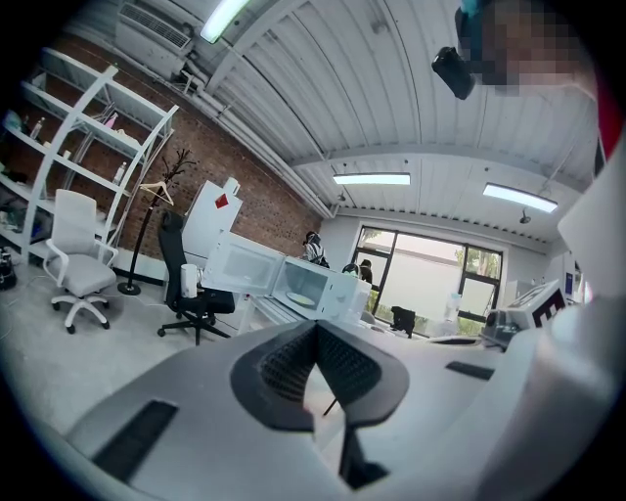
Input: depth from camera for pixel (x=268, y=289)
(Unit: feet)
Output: 2.3 feet
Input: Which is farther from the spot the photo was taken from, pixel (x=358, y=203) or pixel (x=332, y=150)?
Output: pixel (x=358, y=203)
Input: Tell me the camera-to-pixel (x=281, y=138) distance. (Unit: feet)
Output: 7.0 feet
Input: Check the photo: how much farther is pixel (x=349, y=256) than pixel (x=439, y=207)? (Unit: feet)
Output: 3.9 feet
